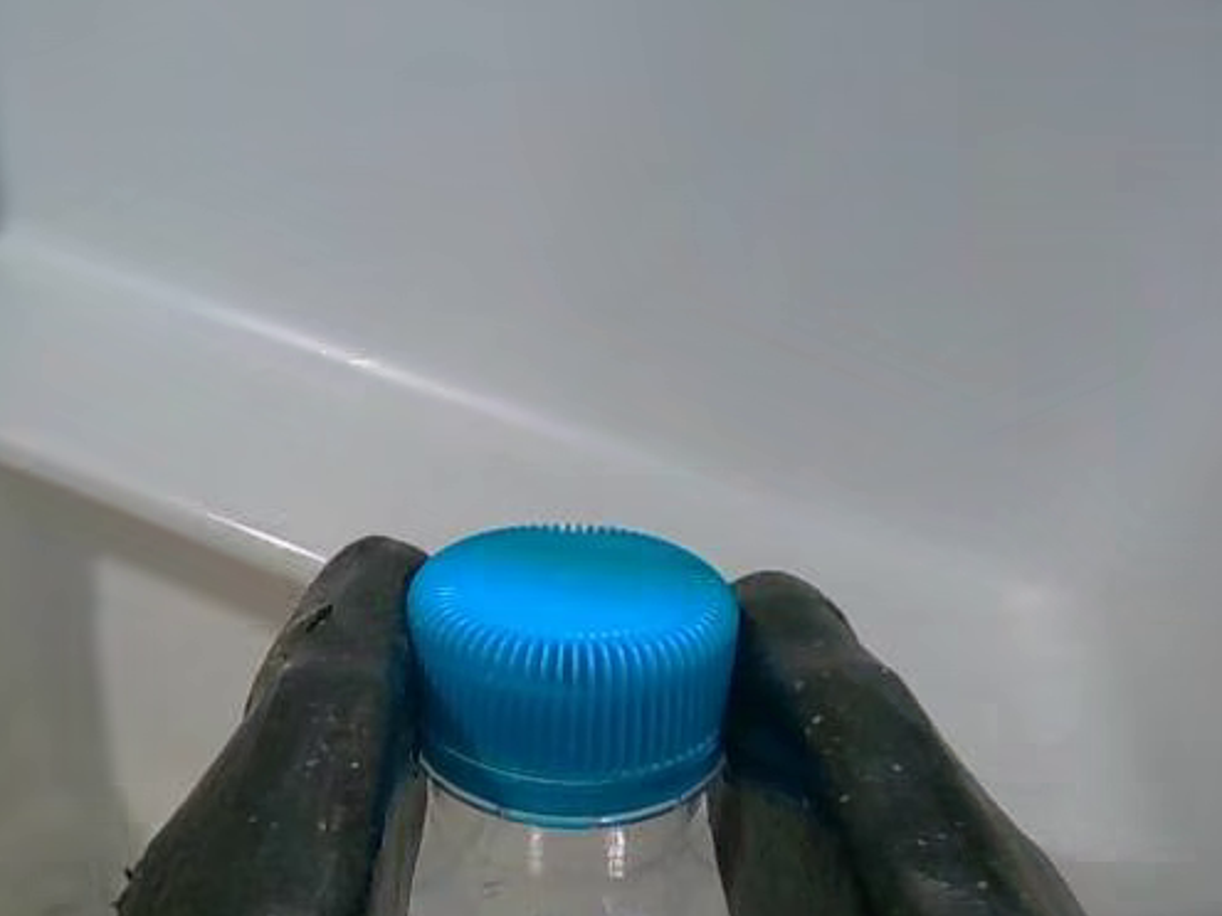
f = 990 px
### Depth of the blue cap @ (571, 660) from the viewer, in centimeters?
Around 7.6 cm.

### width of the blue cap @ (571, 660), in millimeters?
It measures about 26 mm.

